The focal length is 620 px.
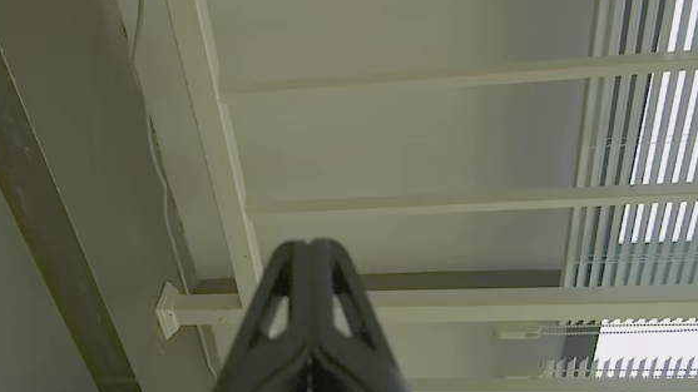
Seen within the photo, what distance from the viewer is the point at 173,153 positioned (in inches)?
40.43

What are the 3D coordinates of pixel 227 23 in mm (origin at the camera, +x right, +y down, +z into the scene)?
(-194, -275, 976)

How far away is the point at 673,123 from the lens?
89.8 centimetres

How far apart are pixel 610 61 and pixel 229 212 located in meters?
0.517

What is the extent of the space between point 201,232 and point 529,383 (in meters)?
0.637

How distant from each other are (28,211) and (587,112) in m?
0.753

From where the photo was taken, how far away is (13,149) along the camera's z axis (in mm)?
673

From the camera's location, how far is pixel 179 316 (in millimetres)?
995

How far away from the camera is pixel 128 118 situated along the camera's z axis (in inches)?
35.84

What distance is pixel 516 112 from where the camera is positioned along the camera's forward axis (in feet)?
3.426

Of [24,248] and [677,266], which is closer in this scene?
[24,248]

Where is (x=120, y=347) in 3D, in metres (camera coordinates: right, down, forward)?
(-0.328, 0.219, 0.847)

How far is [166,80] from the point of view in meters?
0.959

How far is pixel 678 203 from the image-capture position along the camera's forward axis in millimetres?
869

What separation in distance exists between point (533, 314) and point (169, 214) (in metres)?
0.618

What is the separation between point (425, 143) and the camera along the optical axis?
1.083 metres

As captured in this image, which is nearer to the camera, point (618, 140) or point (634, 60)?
point (634, 60)

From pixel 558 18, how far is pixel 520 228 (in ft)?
1.185

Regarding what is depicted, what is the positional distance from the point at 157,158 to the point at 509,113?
58.8cm

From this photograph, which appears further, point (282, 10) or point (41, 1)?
point (282, 10)

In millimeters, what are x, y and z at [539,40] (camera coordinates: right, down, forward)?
(289, -237, 984)
